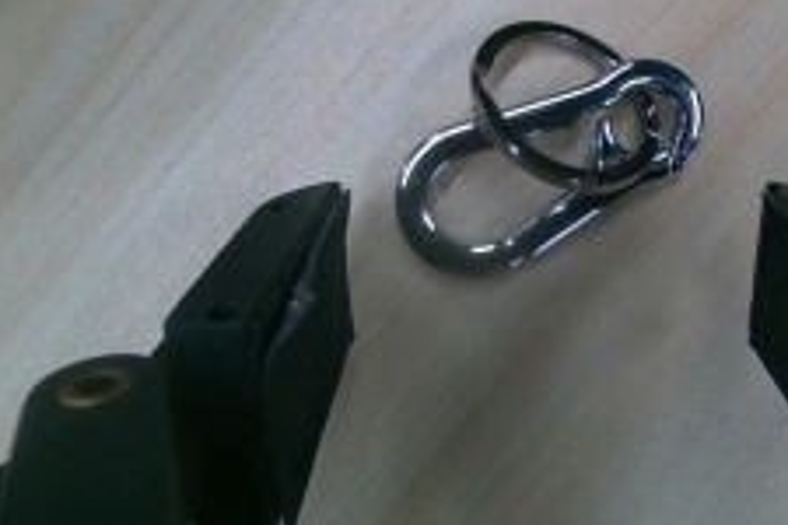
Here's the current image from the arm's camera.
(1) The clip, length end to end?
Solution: 0.05 m
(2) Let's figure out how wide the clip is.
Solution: 0.03 m
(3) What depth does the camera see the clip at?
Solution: 0.12 m
